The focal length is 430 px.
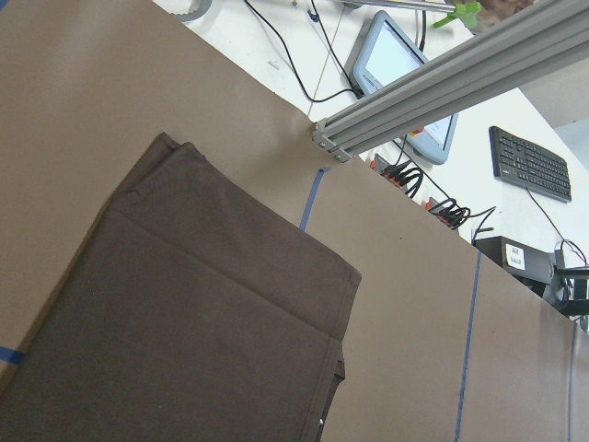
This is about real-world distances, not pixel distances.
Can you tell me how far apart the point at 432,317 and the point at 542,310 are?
39.6 cm

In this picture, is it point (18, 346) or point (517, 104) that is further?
point (517, 104)

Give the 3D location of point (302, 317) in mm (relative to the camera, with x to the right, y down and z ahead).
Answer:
(9, 120, 547)

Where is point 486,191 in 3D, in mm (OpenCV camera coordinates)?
(481, -79, 1077)

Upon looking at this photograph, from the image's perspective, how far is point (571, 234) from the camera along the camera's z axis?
1340 mm

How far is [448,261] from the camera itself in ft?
2.498

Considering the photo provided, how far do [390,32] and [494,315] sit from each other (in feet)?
2.022

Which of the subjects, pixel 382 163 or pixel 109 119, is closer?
pixel 109 119

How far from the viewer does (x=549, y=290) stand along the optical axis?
42.41 inches

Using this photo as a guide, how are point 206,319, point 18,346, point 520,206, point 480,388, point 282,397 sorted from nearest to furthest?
1. point 18,346
2. point 206,319
3. point 282,397
4. point 480,388
5. point 520,206

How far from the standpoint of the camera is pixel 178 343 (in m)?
0.446

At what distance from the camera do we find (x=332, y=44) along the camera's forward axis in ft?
2.739

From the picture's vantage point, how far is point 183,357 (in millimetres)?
447

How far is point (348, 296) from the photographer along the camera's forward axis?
1.975 ft

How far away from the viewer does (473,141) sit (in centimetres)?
108.6

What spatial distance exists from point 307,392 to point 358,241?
22.4 cm

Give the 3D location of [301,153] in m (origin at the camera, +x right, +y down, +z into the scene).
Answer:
(0.009, -0.098, 0.597)

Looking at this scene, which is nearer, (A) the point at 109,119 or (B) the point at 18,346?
(B) the point at 18,346

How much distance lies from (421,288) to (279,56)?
46.5cm

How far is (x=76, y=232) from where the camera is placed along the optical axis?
0.408m

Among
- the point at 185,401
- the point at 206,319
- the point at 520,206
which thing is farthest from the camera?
the point at 520,206

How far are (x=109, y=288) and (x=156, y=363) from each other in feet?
0.292

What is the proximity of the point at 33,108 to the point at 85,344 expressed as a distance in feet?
0.748
